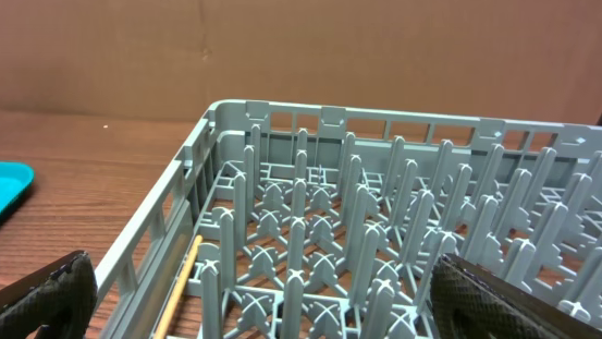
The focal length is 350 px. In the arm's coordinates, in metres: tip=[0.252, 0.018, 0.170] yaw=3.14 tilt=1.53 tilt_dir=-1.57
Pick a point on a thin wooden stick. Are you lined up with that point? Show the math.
Thin wooden stick: at (179, 285)
Spot straight below the gripper: below the image
Gap right in the image ~ -0.062 m
Gap up in the image ~ 0.132 m
Image right, in the arm's axes = (cos(yaw), sin(yaw)) = (cos(3.14), sin(3.14)) = (-1.000, 0.002)
Image up, in the arm's axes = (-sin(yaw), cos(yaw)) = (-0.002, -1.000)
Move = gap right * image right + gap up * image up = -0.062 * (-1.000, 0.002) + 0.132 * (-0.002, -1.000) = (0.062, -0.132) m
Target = tip + move = (0.252, 0.018) + (0.062, -0.132) = (0.314, -0.114) m
Length of the move = sqrt(0.062**2 + (-0.132)**2) = 0.146 m
Lined up (within 0.02 m)? 0.146 >= 0.02, so no
